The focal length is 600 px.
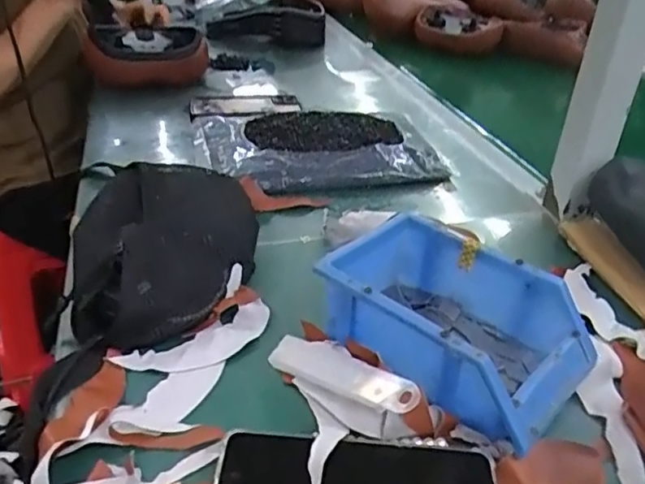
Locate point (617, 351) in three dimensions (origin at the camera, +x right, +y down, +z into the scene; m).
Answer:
(0.234, 0.086, 0.474)

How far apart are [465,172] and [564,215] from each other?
148 millimetres

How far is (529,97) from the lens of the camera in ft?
5.169

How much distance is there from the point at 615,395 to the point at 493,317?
0.339 feet

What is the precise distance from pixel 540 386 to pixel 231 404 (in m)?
0.208

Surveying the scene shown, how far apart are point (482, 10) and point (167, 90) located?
919mm

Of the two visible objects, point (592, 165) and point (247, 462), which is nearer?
point (247, 462)

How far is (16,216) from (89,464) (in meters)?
0.787

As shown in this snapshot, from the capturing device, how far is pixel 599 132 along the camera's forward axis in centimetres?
60.7

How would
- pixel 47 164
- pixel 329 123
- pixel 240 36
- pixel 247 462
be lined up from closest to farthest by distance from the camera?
pixel 247 462
pixel 329 123
pixel 47 164
pixel 240 36

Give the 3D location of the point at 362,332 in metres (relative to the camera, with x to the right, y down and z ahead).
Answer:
(0.029, 0.065, 0.434)

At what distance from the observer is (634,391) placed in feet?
1.468

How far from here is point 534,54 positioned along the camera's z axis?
142.6 cm

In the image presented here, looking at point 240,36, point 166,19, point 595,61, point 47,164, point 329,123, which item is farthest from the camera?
point 240,36

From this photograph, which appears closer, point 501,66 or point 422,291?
point 422,291

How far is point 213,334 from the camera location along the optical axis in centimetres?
47.3

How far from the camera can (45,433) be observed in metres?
0.380

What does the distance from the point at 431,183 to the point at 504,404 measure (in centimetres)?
40.7

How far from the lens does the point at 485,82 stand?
159.6 centimetres

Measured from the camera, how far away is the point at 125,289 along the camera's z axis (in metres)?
0.464

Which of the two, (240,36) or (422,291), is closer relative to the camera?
(422,291)

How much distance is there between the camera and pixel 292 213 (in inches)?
25.80

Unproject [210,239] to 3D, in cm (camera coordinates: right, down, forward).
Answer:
(-10.1, -0.2, 54.3)
